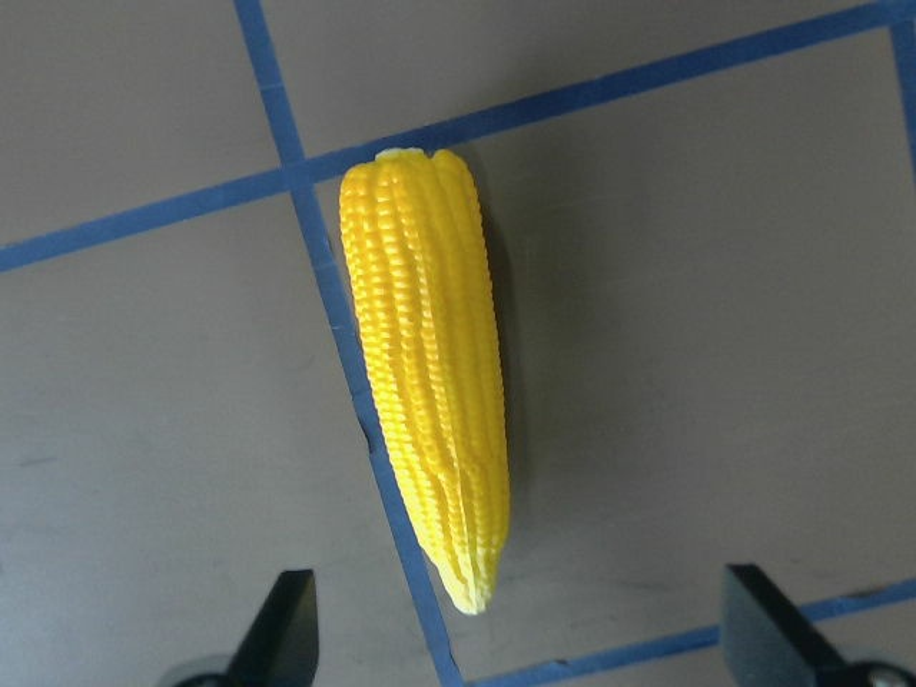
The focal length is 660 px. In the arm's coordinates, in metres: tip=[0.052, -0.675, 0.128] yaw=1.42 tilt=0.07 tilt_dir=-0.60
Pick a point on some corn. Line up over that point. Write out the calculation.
Corn: pixel (411, 229)
Going straight down, the gripper lands at: (502, 458)
Gap right in the picture ≈ -0.030 m
Gap up in the picture ≈ 0.085 m
Picture right, in the arm's axes = (cos(yaw), sin(yaw)) = (cos(1.42), sin(1.42)) = (0.150, 0.989)
Picture up, in the arm's axes = (-sin(yaw), cos(yaw)) = (-0.989, 0.150)
Move = gap right · picture right + gap up · picture up = -0.030 · (0.150, 0.989) + 0.085 · (-0.989, 0.150) = (-0.089, -0.017) m
New position = tip + move = (0.052, -0.675) + (-0.089, -0.017) = (-0.037, -0.692) m
Distance to move = √((-0.089)² + (-0.017)²) = 0.091 m
Lined up before moving (within 0.02 m)? 0.091 ≥ 0.02, so no
